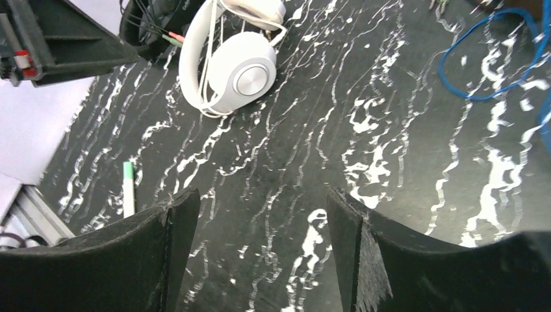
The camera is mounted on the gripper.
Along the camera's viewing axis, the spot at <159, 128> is 17.9 inches out.
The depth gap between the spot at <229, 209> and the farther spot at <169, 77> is 5.1 inches.
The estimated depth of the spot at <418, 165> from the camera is 10.7 inches.
